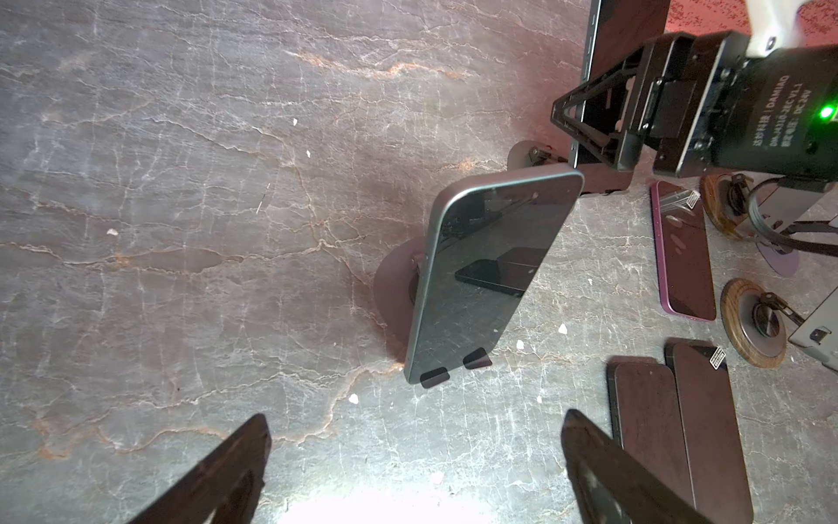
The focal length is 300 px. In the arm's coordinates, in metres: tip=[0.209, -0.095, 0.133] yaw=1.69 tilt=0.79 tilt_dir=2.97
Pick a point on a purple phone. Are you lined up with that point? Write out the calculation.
Purple phone: at (682, 253)
Going straight down, the gripper lands at: (363, 388)
Gap right in the image ≈ 0.343 m
Gap up in the image ≈ 0.118 m
Image right, in the arm's axes = (cos(yaw), sin(yaw)) = (cos(1.69), sin(1.69)) = (-0.119, 0.993)
Image up, in the arm's axes = (-sin(yaw), cos(yaw)) = (-0.993, -0.119)
Move = gap right × image right + gap up × image up = 0.343 × (-0.119, 0.993) + 0.118 × (-0.993, -0.119) = (-0.158, 0.327) m
New position = tip + move = (0.209, -0.095) + (-0.158, 0.327) = (0.051, 0.232) m
Distance to move = √((-0.158)² + 0.327²) = 0.363 m
Lined up (within 0.02 m)? 0.363 ≥ 0.02, so no
